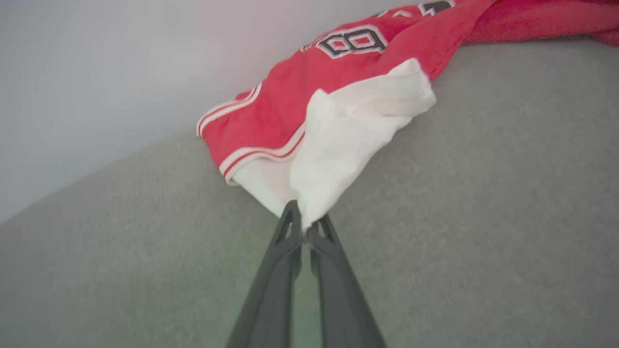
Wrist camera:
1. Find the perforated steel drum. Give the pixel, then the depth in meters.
perforated steel drum not found
